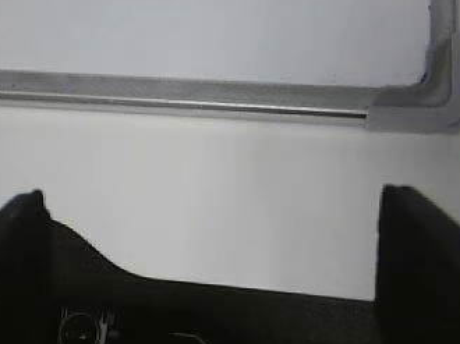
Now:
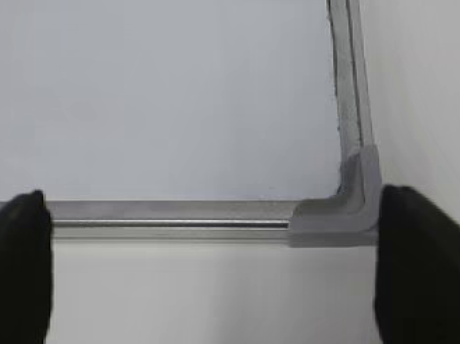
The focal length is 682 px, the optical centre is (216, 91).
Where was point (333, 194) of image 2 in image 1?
[417, 82]
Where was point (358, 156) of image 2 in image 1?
[449, 43]
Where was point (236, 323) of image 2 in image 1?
[308, 207]
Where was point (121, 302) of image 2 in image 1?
[195, 181]
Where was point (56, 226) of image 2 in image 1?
[127, 103]
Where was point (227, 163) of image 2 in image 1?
[304, 42]
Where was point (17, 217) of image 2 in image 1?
on the gripper
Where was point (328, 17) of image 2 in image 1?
out of view
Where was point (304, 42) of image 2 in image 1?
out of view
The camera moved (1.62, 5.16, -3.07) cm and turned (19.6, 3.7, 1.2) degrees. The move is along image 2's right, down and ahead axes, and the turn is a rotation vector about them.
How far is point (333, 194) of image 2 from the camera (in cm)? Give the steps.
Match in image 1: (417, 82)
Lens distortion: small
With the camera's turn undone = (417, 82) rotated by (-19.6, -3.7, -1.2) degrees = (381, 318)
Parallax in y = 318 - 194 = 124 px
Pixels from centre = 318 - 91 = 227 px
Depth = (focal length * move down - pixels from centre * move ahead) / parallax = (682 * 5.16 - 227 * (-3.07)) / 124 = (3519.12 - (-696.89)) / 124 = 4216.01 / 124 = 34.0 cm
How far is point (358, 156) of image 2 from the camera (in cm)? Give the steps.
Match in image 1: (449, 43)
Lens distortion: small
With the camera's turn undone = (449, 43) rotated by (-19.6, -3.7, -1.2) degrees = (409, 275)
Parallax in y = 275 - 156 = 119 px
Pixels from centre = 275 - 91 = 184 px
Depth = (focal length * move down - pixels from centre * move ahead) / parallax = (682 * 5.16 - 184 * (-3.07)) / 119 = (3519.12 - (-564.88)) / 119 = 4084 / 119 = 34.3 cm
